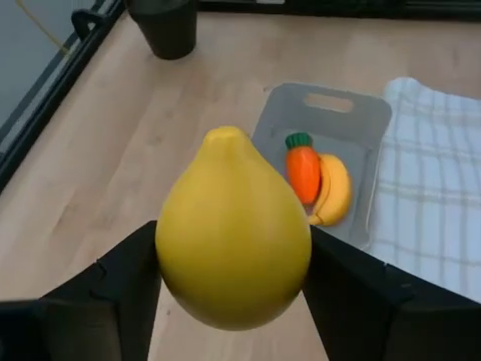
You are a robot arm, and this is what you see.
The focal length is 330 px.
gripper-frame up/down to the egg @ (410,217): not found
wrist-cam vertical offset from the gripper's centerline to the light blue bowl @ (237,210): light blue bowl not found
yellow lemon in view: true
